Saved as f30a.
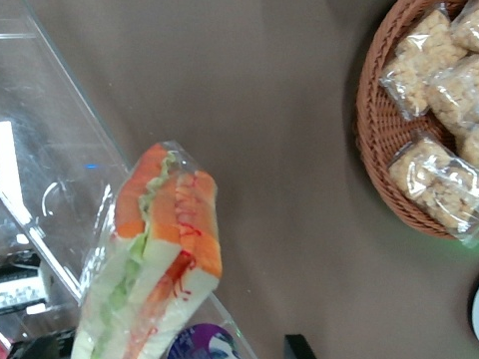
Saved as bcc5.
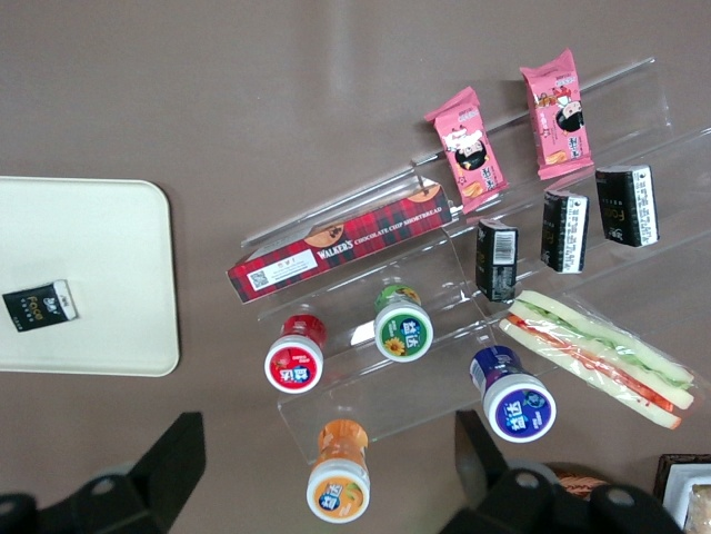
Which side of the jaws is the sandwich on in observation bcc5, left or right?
right
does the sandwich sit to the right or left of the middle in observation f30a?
left
